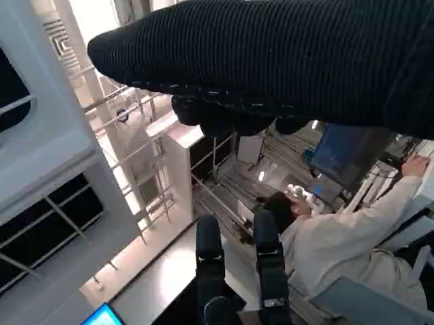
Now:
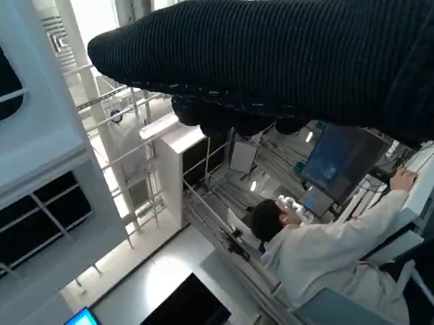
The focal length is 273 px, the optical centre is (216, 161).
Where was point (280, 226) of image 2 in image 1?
[292, 217]
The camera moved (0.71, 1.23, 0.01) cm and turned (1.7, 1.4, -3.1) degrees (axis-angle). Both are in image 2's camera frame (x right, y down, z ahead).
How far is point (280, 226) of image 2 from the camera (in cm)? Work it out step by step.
Same point in image 1: (292, 217)
Lens distortion: small
Corrected for the turn = (292, 217) rotated by (-1.7, -1.4, 3.1) degrees = (282, 229)
Parallax in y = 229 - 226 = 3 px, too small to triangulate
Depth ≈ 114.2 cm
